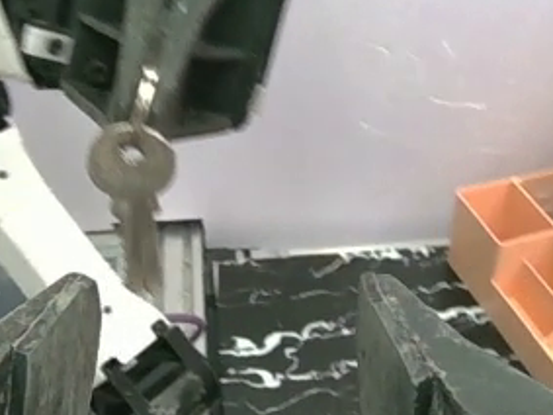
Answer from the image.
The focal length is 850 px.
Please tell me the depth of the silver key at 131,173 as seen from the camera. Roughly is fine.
Looks like 195 mm.
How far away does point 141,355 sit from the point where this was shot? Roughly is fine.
The depth is 590 mm.
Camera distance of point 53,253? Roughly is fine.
The depth is 585 mm.
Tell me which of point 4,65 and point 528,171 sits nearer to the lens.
Point 4,65 is nearer.
